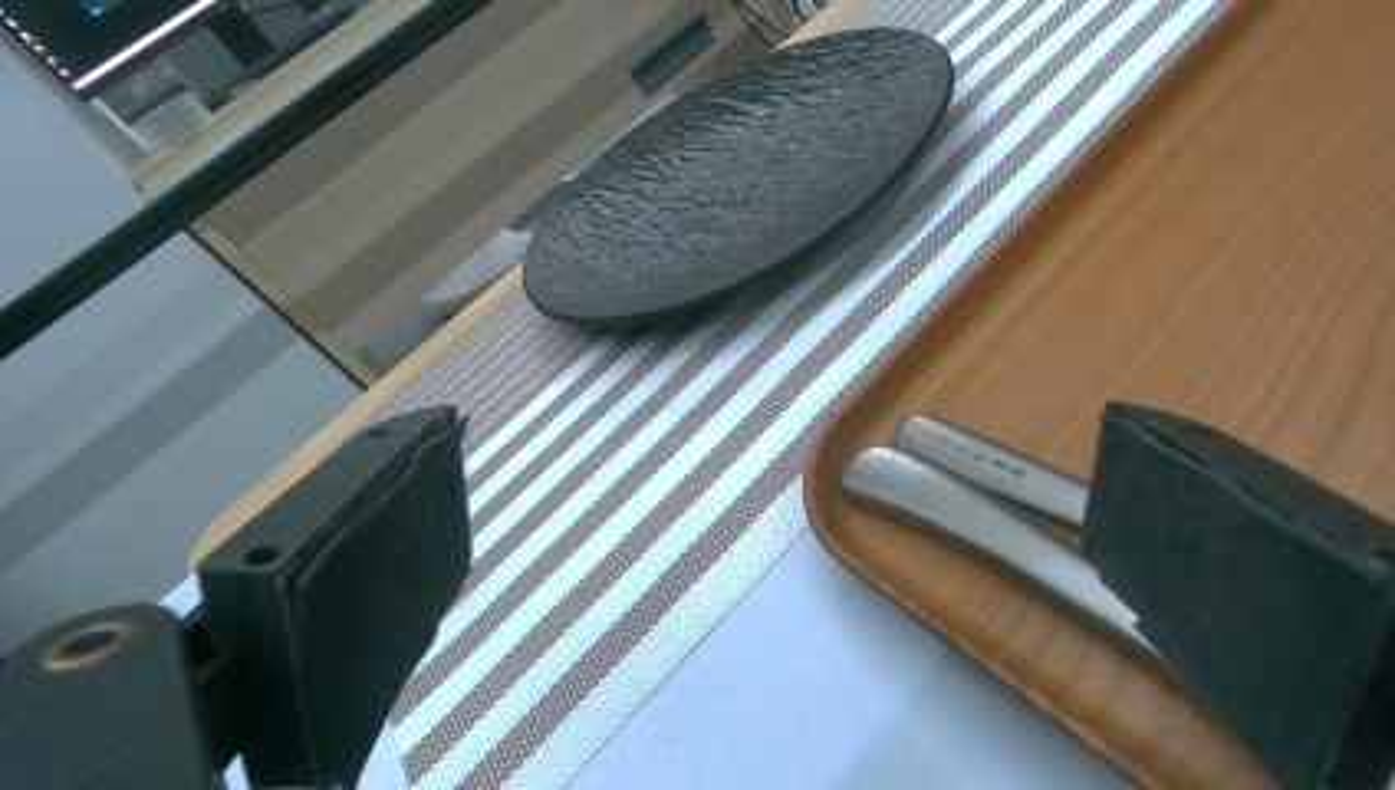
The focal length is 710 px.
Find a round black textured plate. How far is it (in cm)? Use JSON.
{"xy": [758, 159], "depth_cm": 33.1}
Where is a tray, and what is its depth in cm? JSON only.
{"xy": [1182, 291], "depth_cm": 17.7}
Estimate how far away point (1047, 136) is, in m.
0.25
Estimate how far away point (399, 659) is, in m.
0.07
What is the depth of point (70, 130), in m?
1.00
